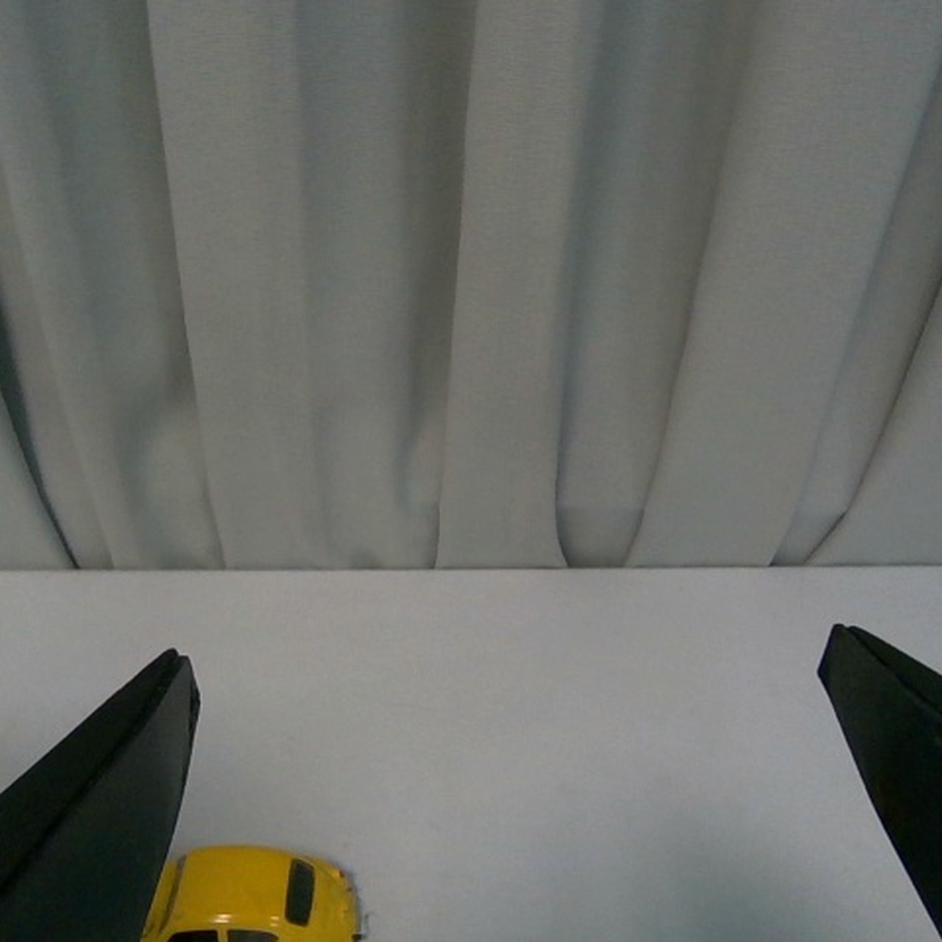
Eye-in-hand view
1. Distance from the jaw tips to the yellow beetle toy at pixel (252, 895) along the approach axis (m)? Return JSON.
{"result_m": 0.11}
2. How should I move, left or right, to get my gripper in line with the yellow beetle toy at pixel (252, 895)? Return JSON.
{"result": "left"}
